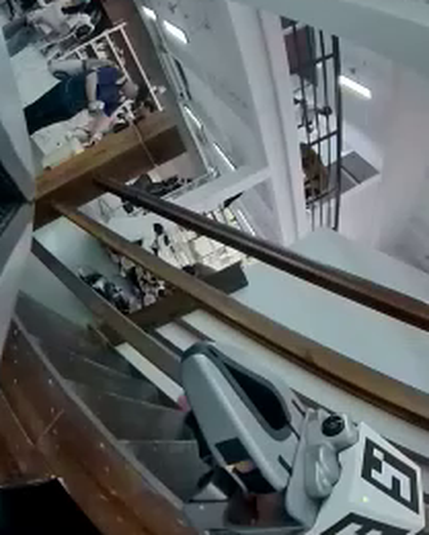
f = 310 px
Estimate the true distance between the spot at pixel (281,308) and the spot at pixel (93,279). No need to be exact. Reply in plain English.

The spot at pixel (281,308) and the spot at pixel (93,279) are 5 feet apart.

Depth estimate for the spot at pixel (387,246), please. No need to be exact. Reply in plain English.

Along the camera's viewing axis, the spot at pixel (387,246) is 21 feet out.

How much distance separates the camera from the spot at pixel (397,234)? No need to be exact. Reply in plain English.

In camera coordinates, the spot at pixel (397,234) has a depth of 20 feet.

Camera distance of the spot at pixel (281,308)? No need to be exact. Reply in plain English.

The z-distance from the camera to the spot at pixel (281,308) is 7 feet.

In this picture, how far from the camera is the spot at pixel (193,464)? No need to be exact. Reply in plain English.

Looking through the camera, the spot at pixel (193,464) is about 4 feet away.

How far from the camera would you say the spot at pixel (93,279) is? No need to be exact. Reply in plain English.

The spot at pixel (93,279) appears at a camera distance of 9 feet.

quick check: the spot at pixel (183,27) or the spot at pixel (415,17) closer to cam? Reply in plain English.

Comparing the spot at pixel (183,27) with the spot at pixel (415,17), the nearer to the camera is the spot at pixel (415,17).

